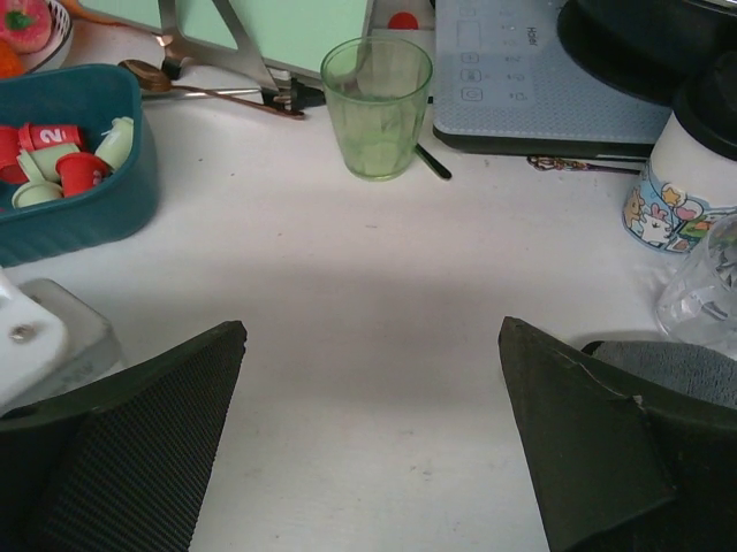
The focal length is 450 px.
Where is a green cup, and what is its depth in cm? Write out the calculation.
Location: (377, 77)
Edges: (358, 175), (382, 37)
Apparent span = √((382 − 358)² + (175 − 37)²) = 140 px
Physical span ≈ 10.9 cm
Depth = focal length × physical span / apparent span = 450 × 10.9 / 140 = 35.0 cm
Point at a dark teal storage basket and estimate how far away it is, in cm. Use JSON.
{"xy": [85, 97], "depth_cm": 39.9}
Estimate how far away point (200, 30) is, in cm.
42.3
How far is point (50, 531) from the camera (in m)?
0.067
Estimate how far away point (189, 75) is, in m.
0.478
